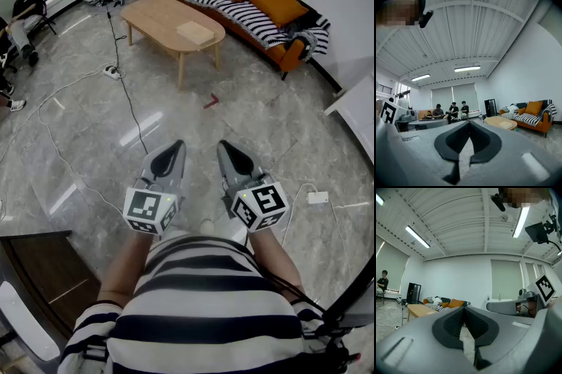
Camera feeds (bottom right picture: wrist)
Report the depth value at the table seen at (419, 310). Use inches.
32.1 in
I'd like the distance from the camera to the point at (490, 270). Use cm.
213.3 cm
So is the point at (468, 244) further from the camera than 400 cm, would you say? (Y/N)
N
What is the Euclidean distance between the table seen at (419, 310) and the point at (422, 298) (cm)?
217.1 cm
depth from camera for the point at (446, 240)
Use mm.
1799 mm
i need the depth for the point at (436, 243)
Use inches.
66.2 in
